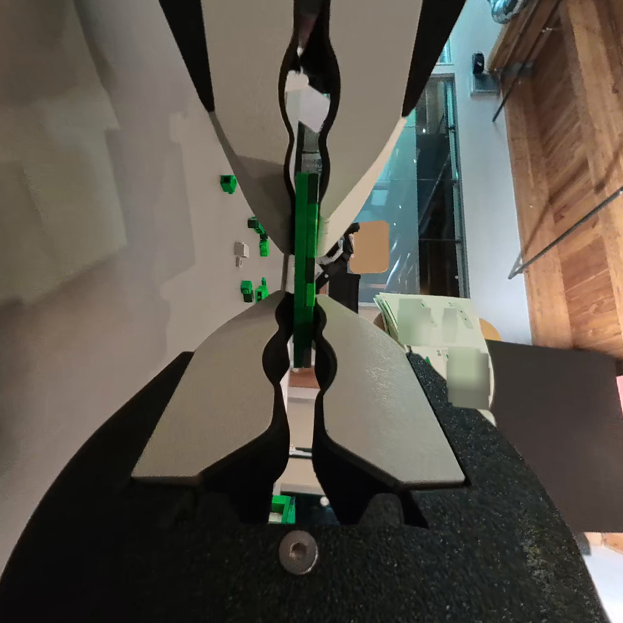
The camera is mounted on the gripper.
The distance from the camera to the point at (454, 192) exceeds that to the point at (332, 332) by 462 cm.
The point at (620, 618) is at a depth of 206 cm.
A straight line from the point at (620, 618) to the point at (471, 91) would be 589 cm long.
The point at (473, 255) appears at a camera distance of 431 cm.
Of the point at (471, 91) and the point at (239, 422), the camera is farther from the point at (471, 91).
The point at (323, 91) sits 13 cm from the camera.
